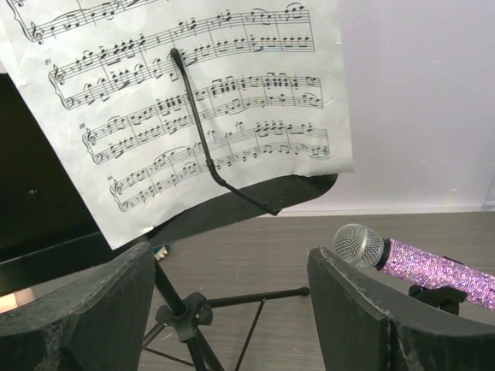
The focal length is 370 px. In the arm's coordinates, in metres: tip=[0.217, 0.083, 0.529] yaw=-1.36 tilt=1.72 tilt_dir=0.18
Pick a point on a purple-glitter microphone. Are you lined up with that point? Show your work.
Purple-glitter microphone: pixel (447, 279)
Where the gripper would land if it went straight down: below the image
Offset right in the image ≈ 0.181 m
Offset up in the image ≈ 0.157 m
Image right, in the arm's axes = (cos(yaw), sin(yaw)) = (cos(-1.36), sin(-1.36)) = (0.209, -0.978)
Image up, in the arm's axes = (-sin(yaw), cos(yaw)) = (0.978, 0.209)
Move = offset right · image right + offset up · image up = 0.181 · (0.209, -0.978) + 0.157 · (0.978, 0.209) = (0.191, -0.144) m
Target = tip + move = (0.217, 0.083) + (0.191, -0.144) = (0.408, -0.061) m
Distance to move = √(0.191² + (-0.144)²) = 0.239 m
Lined up (within 0.02 m)? 0.239 ≥ 0.02, so no
